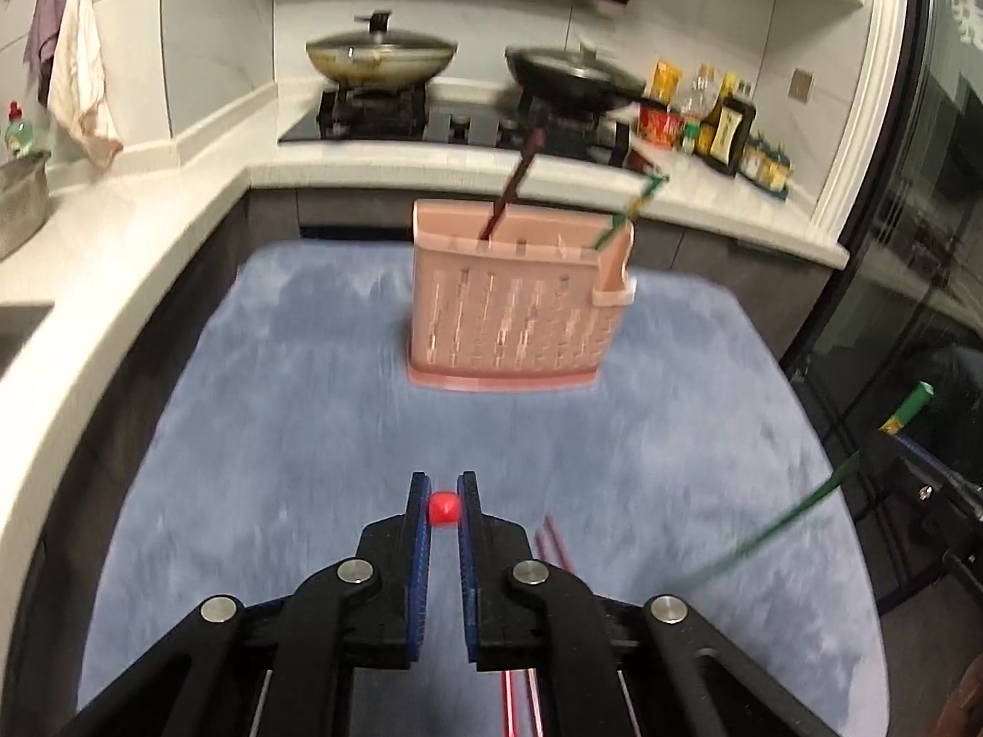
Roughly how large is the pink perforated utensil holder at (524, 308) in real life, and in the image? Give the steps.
Actual span ≈ 16.2 cm
Edges: (519, 387), (525, 206)
Span in pixels = √((525 − 519)² + (387 − 206)²) = 181 px
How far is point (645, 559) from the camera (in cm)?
29.6
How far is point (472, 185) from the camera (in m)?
0.676
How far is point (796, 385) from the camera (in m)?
1.023
